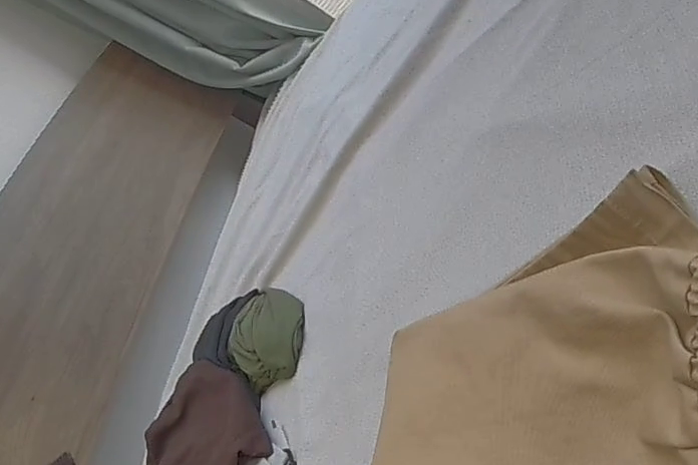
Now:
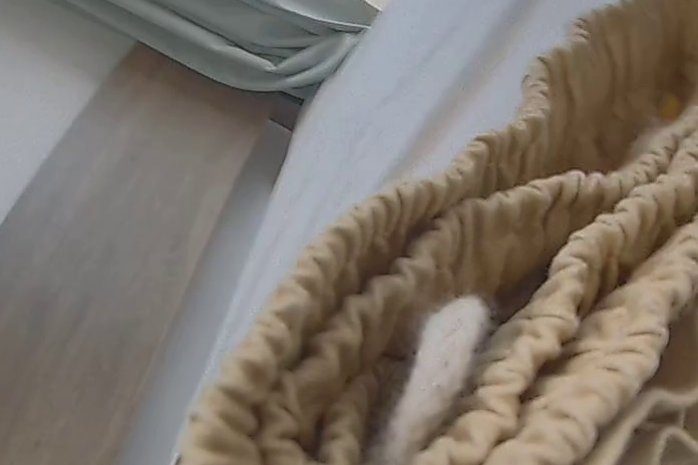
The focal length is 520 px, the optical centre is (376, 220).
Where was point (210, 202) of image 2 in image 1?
[181, 186]
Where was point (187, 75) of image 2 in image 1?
[157, 73]
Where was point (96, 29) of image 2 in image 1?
[73, 28]
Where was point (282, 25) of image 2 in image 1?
[246, 29]
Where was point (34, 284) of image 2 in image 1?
[25, 257]
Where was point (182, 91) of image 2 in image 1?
[153, 87]
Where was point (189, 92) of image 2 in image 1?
[159, 88]
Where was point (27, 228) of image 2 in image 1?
[17, 208]
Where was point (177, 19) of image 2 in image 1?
[150, 21]
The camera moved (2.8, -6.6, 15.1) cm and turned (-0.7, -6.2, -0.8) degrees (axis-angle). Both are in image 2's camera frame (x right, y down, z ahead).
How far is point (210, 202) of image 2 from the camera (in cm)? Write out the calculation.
Same point in image 1: (181, 186)
Lens distortion: too large to triangulate
Estimated depth: about 111.5 cm
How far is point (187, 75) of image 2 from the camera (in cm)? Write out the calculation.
Same point in image 1: (157, 73)
Lens distortion: too large to triangulate
Estimated depth: about 123.0 cm
